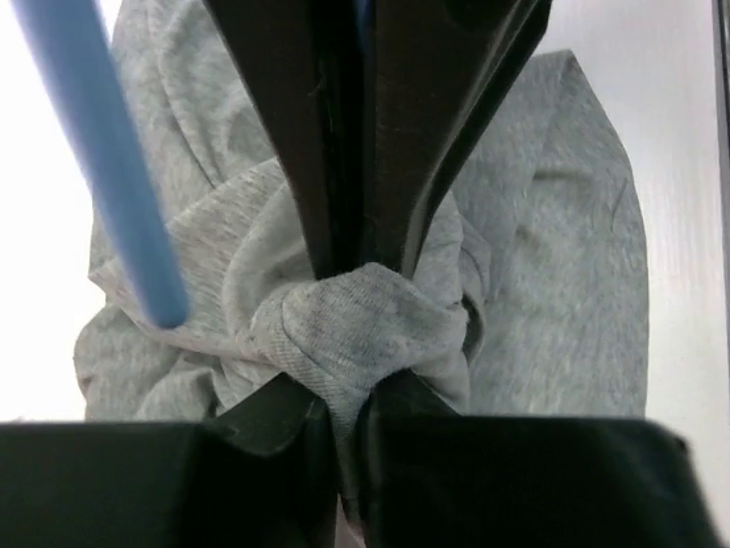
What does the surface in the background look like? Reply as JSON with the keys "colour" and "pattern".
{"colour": "white", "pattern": "plain"}
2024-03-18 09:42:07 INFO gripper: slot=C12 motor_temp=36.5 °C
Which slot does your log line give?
The log line gives the slot as C12.
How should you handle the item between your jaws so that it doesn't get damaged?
Keep a gentle but firm grip and lift it slowly, without yanking, so it doesn't stretch or snag.
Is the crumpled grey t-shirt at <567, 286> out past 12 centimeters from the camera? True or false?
true
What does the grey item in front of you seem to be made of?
It seems to be made of a soft, heathered knit fabric, like cotton jersey.
